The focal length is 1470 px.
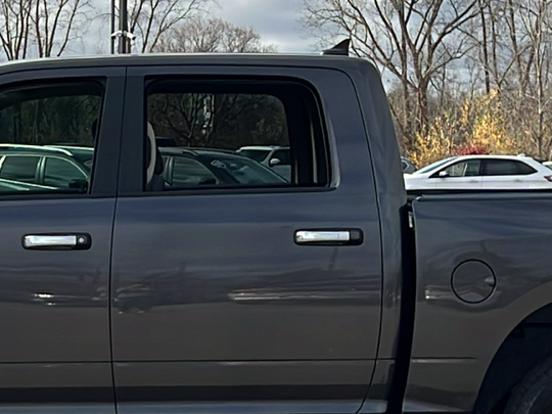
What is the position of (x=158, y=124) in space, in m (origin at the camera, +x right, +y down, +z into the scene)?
(-0.49, -0.35, 6.11)

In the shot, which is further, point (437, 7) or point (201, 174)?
point (437, 7)

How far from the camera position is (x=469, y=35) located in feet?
200

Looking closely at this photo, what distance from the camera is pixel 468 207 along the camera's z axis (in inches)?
238

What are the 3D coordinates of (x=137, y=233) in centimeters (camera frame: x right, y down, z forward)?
(-55, 11, 582)

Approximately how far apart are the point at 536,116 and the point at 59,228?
4412 centimetres

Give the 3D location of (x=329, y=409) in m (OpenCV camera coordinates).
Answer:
(0.22, 0.83, 6.01)

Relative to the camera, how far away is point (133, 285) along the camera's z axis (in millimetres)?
5781

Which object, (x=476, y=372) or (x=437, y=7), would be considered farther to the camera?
(x=437, y=7)

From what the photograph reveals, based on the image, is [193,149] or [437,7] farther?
[437,7]

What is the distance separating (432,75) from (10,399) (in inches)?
2283

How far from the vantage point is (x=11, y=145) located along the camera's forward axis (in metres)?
6.07

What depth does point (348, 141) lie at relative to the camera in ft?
20.1

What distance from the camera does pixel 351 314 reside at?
19.3ft

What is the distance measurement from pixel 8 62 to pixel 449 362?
220 cm

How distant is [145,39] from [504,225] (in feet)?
149

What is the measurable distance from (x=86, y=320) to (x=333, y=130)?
51.9 inches

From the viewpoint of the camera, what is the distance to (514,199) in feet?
20.1

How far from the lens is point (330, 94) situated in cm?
624

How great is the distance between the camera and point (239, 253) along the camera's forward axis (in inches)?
230

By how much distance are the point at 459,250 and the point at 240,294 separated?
901 millimetres
